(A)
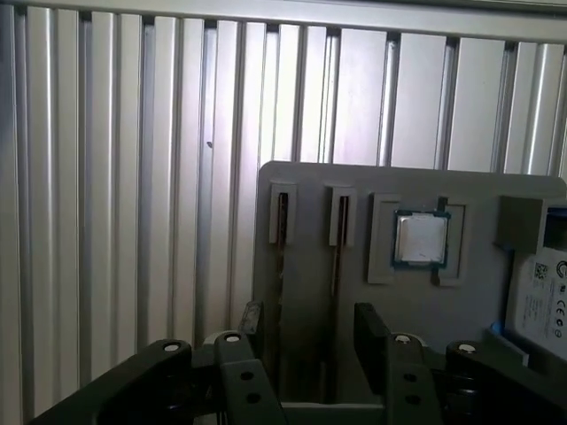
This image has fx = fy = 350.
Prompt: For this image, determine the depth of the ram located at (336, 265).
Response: 23.0 cm

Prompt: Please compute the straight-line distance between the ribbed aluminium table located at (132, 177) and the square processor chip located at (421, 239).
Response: 19.2 cm

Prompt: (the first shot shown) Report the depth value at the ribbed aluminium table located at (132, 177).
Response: 23.2 cm

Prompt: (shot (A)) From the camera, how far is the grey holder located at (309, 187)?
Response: 22.5 cm

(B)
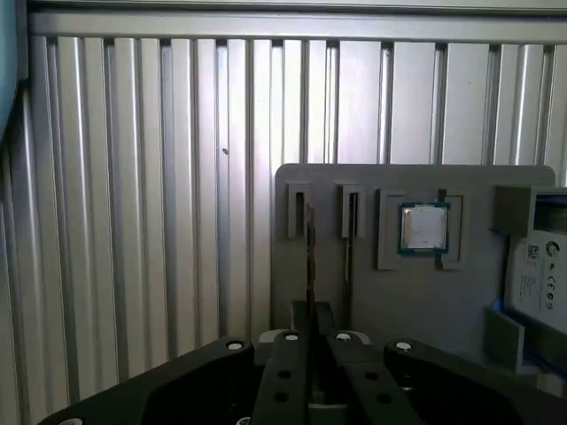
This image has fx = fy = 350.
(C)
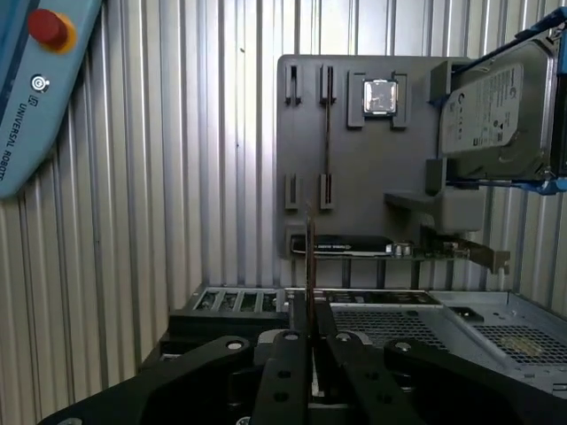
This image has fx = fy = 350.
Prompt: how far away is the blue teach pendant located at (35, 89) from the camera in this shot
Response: 32.7 cm

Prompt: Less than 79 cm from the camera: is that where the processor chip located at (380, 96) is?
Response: Yes

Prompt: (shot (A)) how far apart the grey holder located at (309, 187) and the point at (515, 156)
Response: 14.3 cm

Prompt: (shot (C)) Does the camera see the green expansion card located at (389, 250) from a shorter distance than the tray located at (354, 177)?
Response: Yes

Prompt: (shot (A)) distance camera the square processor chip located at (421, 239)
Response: 22.1 cm

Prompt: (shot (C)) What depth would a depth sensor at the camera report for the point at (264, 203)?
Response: 38.0 cm

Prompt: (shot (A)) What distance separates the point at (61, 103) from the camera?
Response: 22.6 cm

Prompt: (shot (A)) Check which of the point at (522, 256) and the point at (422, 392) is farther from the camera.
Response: The point at (522, 256)

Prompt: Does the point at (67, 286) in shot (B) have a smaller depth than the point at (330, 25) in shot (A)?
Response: No

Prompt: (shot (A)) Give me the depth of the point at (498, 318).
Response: 23.8 cm

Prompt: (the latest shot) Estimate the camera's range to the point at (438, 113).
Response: 36.4 cm

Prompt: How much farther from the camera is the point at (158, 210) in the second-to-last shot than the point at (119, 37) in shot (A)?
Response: 3.4 cm

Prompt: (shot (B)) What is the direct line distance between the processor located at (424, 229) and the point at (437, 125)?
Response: 7.8 cm

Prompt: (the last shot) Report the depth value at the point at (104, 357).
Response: 39.9 cm

